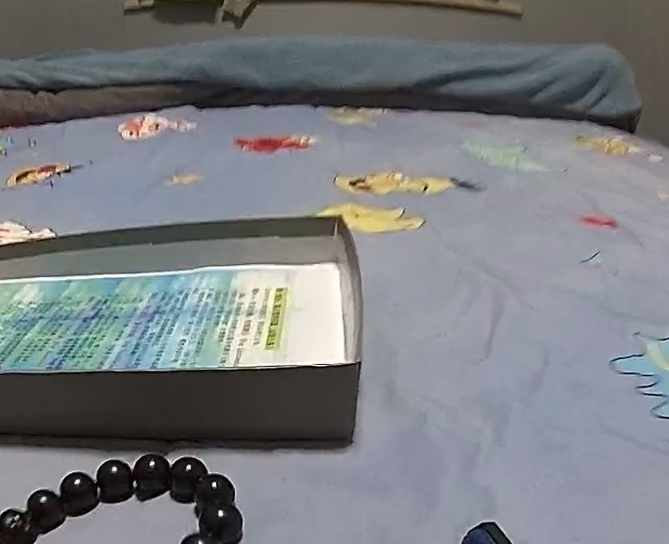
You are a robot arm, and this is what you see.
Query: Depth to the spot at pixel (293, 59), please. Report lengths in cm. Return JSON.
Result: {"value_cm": 120.7}
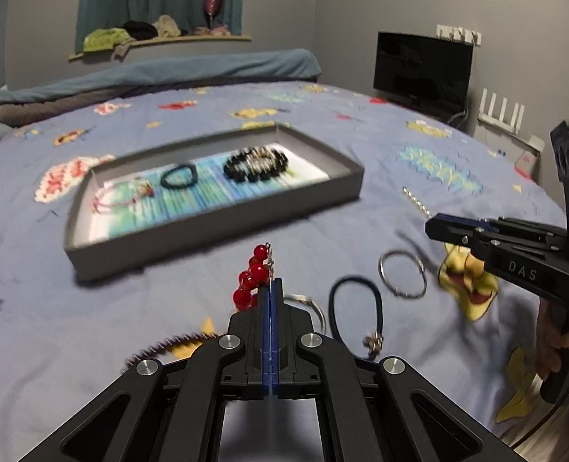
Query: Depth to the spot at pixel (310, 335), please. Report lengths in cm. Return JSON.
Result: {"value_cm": 8.2}
